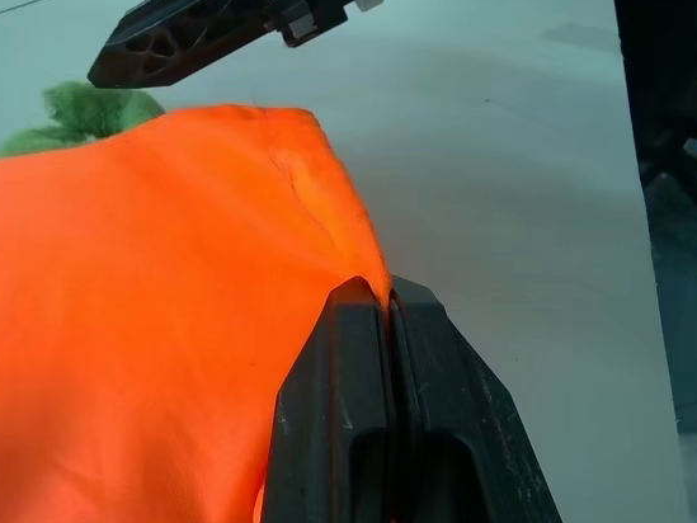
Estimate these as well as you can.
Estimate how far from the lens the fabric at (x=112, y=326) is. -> Roughly 113 mm.
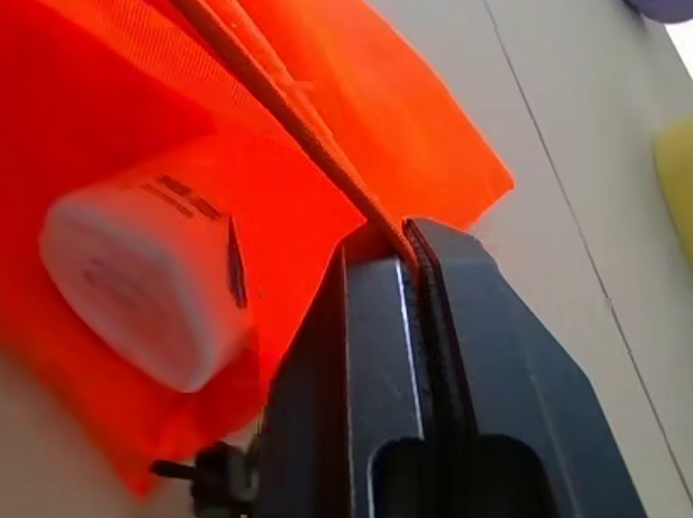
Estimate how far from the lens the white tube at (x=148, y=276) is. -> Roughly 119 mm.
